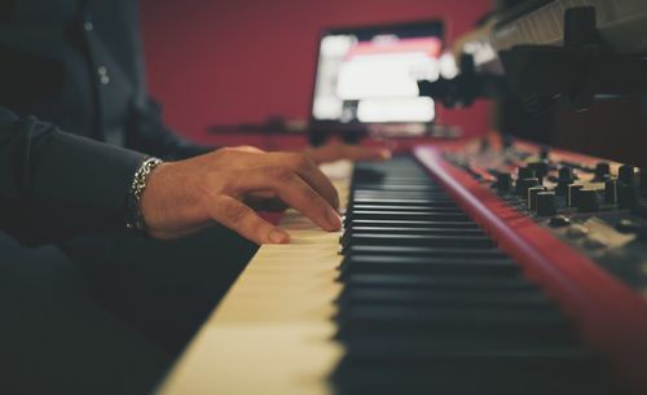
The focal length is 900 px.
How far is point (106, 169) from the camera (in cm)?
84.8
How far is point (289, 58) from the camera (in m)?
2.721
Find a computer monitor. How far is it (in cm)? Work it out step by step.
Location: (377, 74)
Edge pixels: (312, 99), (443, 48)
Size in the image = √((443 − 312)² + (99 − 48)²) = 141 px
Actual size ≈ 31.0 cm
Distance from the camera = focal length × actual size / size in the image = 900 × 31.0 / 141 = 197.9 cm
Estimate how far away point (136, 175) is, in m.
0.846
